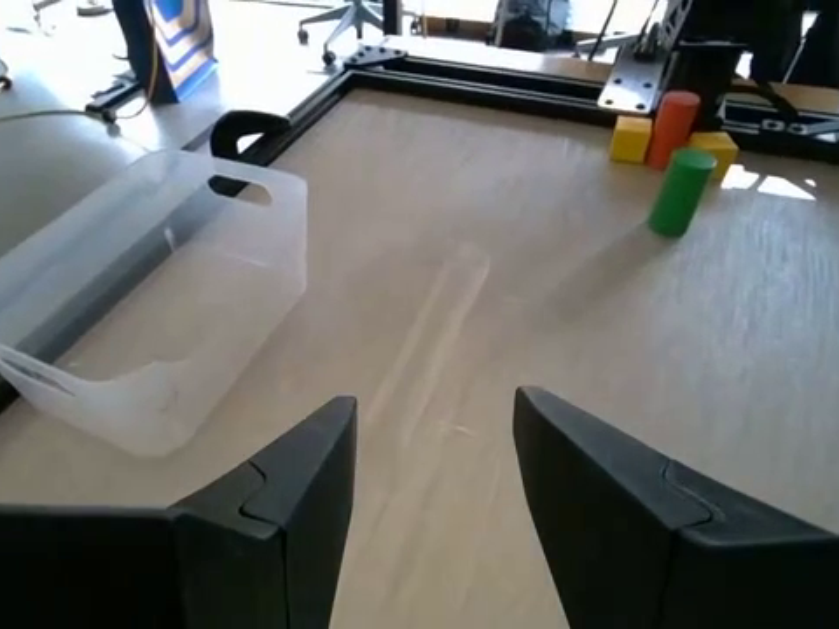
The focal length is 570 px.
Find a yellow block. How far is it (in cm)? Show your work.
Position in the image: (631, 128)
Edges: (626, 161), (635, 118)
Size in the image = sqrt((635 - 626)**2 + (161 - 118)**2) = 44 px
Real size ~ 3.8 cm
Depth = focal length * real size / size in the image = 570 * 3.8 / 44 = 49.2 cm
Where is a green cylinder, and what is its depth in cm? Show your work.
Position in the image: (694, 163)
Edges: (661, 235), (699, 150)
Size in the image = sqrt((699 - 661)**2 + (235 - 150)**2) = 93 px
Real size ~ 6.7 cm
Depth = focal length * real size / size in the image = 570 * 6.7 / 93 = 41.1 cm
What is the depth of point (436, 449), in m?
0.325
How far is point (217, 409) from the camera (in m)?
0.352
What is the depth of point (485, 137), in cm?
57.6
